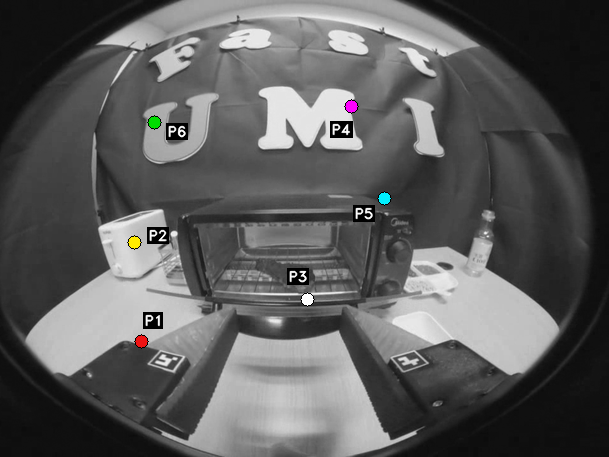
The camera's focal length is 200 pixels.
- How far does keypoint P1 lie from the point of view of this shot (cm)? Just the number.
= 18.5
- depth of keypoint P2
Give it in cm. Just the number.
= 35.6
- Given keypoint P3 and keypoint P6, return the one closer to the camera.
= keypoint P3
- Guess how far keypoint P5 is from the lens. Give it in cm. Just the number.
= 64.7
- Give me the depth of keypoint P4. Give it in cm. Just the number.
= 57.2
